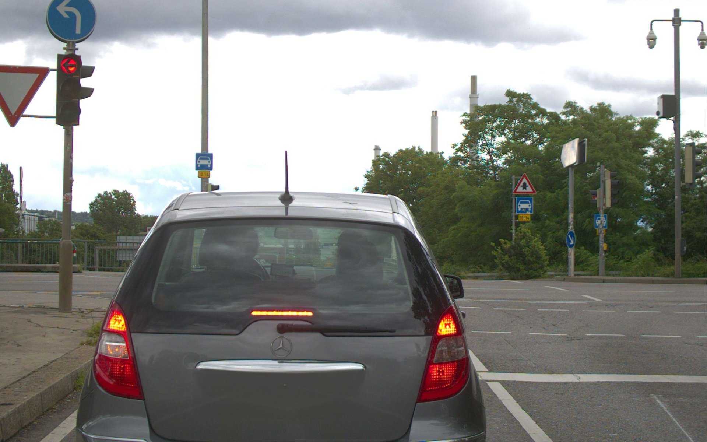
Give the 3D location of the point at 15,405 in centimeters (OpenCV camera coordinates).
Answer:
(-221, 124, 833)

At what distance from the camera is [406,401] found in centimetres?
509

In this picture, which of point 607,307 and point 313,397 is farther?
point 607,307

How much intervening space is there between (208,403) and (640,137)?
53.9 metres

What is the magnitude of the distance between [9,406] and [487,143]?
67.9m

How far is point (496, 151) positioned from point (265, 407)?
233ft

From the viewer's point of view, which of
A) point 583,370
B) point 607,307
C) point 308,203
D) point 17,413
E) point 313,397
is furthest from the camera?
point 607,307

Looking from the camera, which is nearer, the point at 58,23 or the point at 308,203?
the point at 308,203

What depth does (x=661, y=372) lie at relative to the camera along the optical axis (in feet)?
39.4

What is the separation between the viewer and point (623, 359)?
13.0 meters

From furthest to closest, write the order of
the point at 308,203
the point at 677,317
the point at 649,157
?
the point at 649,157 > the point at 677,317 > the point at 308,203

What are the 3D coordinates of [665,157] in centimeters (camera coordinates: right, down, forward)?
(1364, -255, 5464)

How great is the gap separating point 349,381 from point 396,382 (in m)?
0.19

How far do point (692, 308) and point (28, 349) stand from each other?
41.0ft

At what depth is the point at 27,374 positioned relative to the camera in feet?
32.2

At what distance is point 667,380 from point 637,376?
0.30m

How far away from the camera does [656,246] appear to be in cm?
5216

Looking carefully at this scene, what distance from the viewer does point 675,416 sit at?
368 inches

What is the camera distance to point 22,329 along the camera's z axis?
13.3m

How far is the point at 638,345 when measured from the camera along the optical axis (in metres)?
14.6

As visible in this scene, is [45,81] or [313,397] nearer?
[313,397]

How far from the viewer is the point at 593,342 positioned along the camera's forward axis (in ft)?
48.9

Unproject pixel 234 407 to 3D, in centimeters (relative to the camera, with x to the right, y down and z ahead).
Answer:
(-47, 76, 506)
